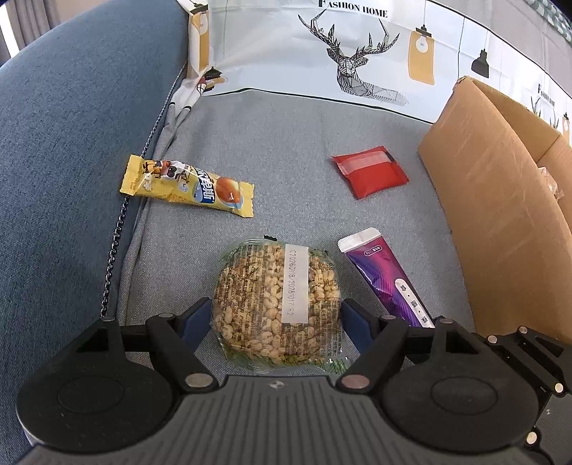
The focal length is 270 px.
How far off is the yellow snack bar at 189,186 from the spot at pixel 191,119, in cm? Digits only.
13.8
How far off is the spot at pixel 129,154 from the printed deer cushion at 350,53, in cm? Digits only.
40.9
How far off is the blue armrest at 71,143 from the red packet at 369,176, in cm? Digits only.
26.7
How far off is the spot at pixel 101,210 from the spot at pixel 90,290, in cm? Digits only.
5.3
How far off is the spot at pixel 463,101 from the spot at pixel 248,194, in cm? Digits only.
25.6
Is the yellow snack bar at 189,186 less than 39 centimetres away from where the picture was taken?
Yep
